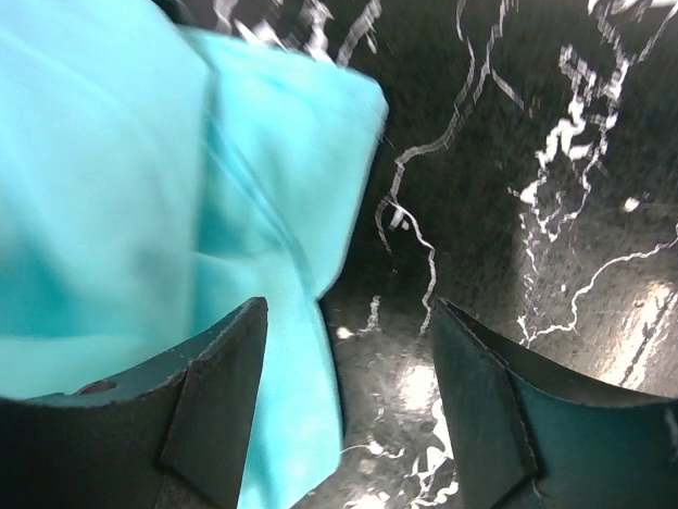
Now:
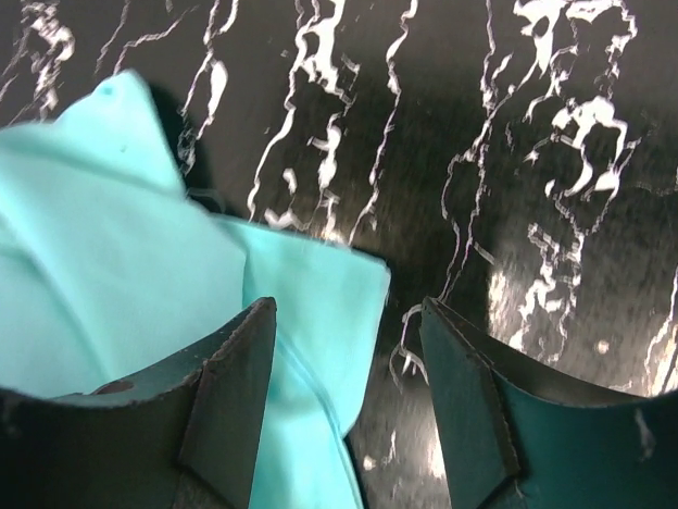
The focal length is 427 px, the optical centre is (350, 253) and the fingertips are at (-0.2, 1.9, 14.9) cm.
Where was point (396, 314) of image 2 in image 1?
[390, 155]
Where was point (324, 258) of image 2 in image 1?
[308, 87]
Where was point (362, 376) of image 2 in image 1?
[343, 235]
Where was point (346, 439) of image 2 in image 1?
[320, 302]
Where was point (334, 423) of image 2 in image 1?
[306, 282]
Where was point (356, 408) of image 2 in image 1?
[334, 269]
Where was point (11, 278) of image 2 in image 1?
out of view
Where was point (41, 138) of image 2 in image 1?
out of view
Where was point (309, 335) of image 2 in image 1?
[283, 181]
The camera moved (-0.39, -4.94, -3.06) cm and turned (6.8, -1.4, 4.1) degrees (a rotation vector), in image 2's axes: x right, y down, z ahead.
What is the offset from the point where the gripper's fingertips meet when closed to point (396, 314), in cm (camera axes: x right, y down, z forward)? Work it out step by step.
Same point in image 1: (390, 155)
Lens distortion: small
Without the rotation = (390, 155) rotated by (-6.8, 1.4, -4.1) degrees = (394, 204)
Parallax in y = 204 - 314 = -110 px
Pixels from centre = 204 - 253 = -49 px
Depth = (focal length · move down - pixels from centre · move ahead) / parallax = (427 · (-4.94) - (-49) · (-3.06)) / (-110) = (-2109.38 - 149.94) / (-110) = -2259.32 / (-110) = 20.5 cm
Right of the camera = (x - centre x) · depth / focal length = (396 - 350) · 20.5 / 427 = 2.2 cm
Down from the camera = (y - centre y) · depth / focal length = (314 - 253) · 20.5 / 427 = 2.9 cm
From the fingertips = (right, down, depth) - fingertips = (2.2, 2.9, 20.5) - (-0.2, 1.9, 14.9) = (2.4, 1.0, 5.6) cm
Between the fingers? no
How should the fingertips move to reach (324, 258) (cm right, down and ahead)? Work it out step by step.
Same point in image 1: (308, 87)
Lens distortion: small
Without the rotation = (308, 87) rotated by (-6.8, 1.4, -4.1) degrees = (310, 146)
Parallax in y = 146 - 258 = -112 px
Pixels from centre = 146 - 253 = -107 px
Depth = (focal length · move down - pixels from centre · move ahead) / parallax = (427 · (-4.94) - (-107) · (-3.06)) / (-112) = (-2109.38 - 327.42) / (-112) = -2436.8 / (-112) = 21.8 cm
Right of the camera = (x - centre x) · depth / focal length = (324 - 350) · 21.8 / 427 = -1.3 cm
Down from the camera = (y - centre y) · depth / focal length = (258 - 253) · 21.8 / 427 = 0.3 cm
From the fingertips = (right, down, depth) - fingertips = (-1.3, 0.3, 21.8) - (-0.2, 1.9, 14.9) = (-1.1, -1.6, 6.9) cm
Between the fingers? no
